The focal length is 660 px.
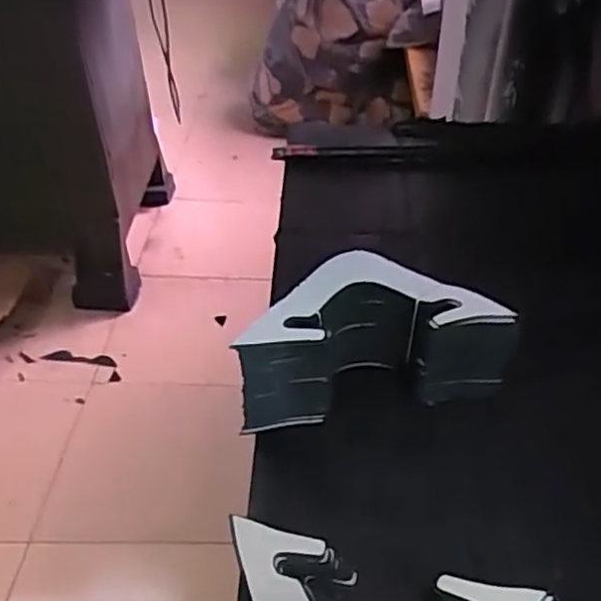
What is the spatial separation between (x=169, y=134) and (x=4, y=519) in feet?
5.363

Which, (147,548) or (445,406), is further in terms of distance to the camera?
(147,548)

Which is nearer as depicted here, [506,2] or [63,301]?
[506,2]

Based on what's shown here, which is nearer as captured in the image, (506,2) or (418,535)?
(418,535)

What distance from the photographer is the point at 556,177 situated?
1.148 metres

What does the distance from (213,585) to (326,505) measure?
896 mm

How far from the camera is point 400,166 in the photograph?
1175 millimetres

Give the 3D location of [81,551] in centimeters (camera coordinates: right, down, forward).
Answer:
(-46.5, 54.2, 141.7)

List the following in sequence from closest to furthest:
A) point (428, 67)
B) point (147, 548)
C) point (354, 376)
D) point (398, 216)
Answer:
point (354, 376)
point (398, 216)
point (147, 548)
point (428, 67)

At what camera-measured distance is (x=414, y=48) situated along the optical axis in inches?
101.55

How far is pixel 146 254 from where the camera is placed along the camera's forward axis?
2.476 metres

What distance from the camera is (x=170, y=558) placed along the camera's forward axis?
4.568ft

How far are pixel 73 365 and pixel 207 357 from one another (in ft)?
1.180

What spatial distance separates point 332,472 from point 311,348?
0.128 metres

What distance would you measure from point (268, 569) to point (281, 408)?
0.620 ft

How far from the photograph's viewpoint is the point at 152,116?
2.634 metres

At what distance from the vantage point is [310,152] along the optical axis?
1167mm

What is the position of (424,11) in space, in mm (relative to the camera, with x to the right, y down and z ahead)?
(470, -1031, 2596)

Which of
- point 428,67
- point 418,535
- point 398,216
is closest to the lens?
point 418,535

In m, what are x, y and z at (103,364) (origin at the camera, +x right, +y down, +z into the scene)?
(-0.532, 0.186, 1.901)

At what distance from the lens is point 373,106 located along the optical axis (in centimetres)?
285.2

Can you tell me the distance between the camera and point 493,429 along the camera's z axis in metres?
0.655

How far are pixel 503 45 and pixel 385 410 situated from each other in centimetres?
105.5
